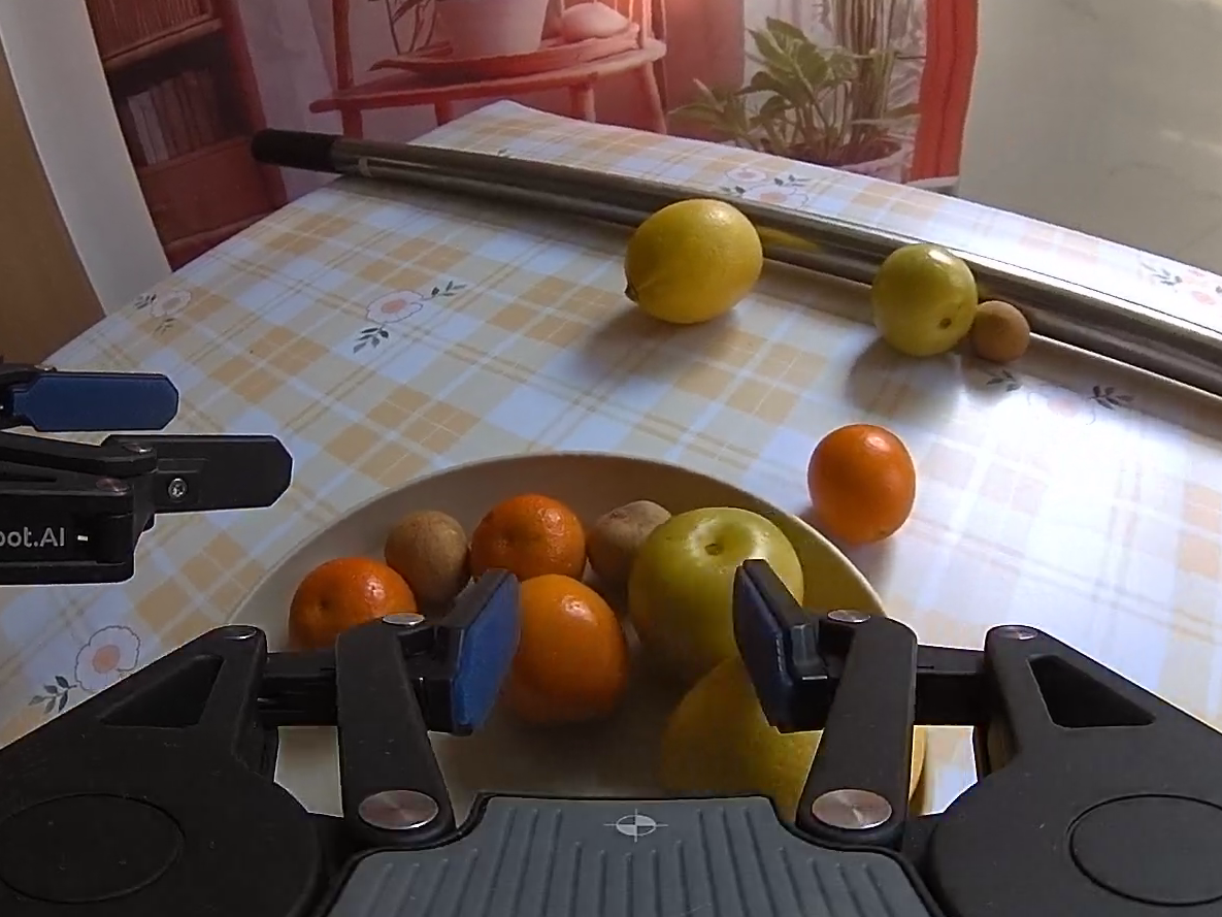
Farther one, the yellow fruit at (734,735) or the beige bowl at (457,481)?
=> beige bowl
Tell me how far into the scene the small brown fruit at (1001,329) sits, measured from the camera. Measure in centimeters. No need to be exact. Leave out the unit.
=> 30
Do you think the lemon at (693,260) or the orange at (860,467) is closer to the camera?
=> orange
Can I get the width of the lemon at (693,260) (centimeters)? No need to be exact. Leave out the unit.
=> 6
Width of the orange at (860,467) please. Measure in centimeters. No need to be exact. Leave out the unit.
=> 4
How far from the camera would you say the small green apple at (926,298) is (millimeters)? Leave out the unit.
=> 296
